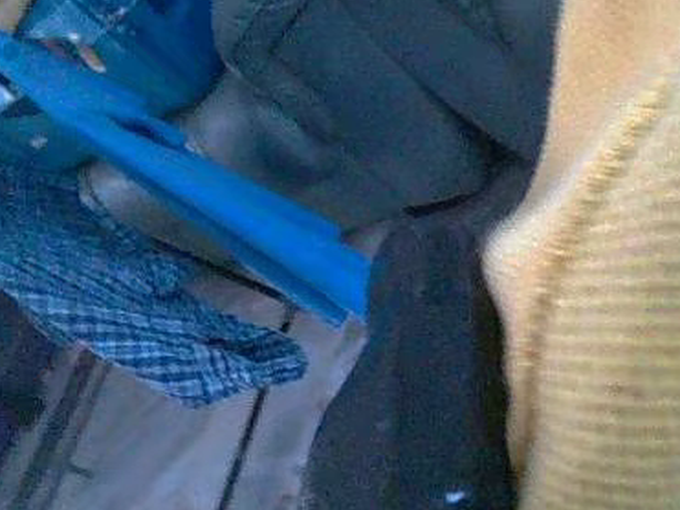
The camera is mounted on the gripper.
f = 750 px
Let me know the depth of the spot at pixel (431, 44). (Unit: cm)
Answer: About 89.6 centimeters.
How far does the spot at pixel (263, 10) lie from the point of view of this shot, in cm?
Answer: About 93.6 centimeters.
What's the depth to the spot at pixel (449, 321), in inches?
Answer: About 2.6 inches.
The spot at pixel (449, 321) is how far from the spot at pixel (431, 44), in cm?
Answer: About 87.6 centimeters.
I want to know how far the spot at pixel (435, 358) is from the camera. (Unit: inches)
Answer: About 2.5 inches.
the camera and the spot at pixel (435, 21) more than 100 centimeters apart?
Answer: No.
